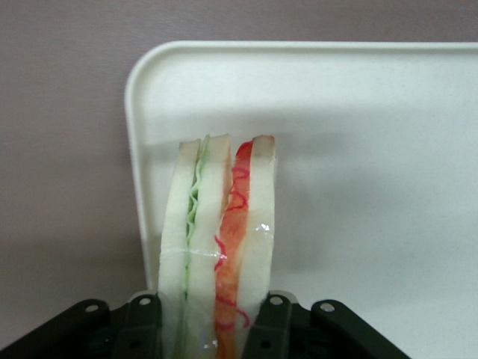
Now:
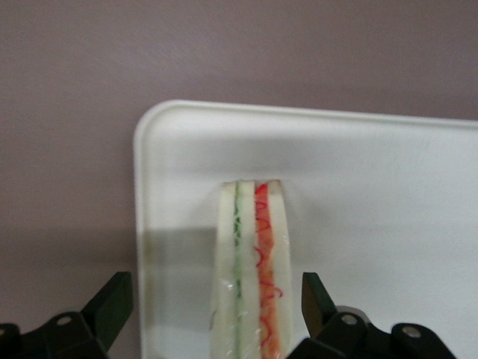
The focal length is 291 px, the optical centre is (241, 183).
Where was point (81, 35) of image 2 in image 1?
out of view
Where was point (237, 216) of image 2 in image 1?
moved
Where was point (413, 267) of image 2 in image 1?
out of view
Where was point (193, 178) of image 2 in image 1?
hidden
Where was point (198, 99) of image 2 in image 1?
[199, 39]
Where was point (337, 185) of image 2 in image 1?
[387, 144]
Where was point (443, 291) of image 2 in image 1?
out of view
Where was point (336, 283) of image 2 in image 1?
[385, 266]
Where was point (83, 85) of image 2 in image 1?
[47, 30]
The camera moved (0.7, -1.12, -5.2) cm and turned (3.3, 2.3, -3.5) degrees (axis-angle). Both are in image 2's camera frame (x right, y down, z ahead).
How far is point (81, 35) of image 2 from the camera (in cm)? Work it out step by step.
In image 1: out of view, so can't triangulate
Depth ≈ 21.0 cm
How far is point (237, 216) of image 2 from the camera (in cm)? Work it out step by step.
In image 1: it moved, so can't triangulate
Depth ≈ 21.9 cm
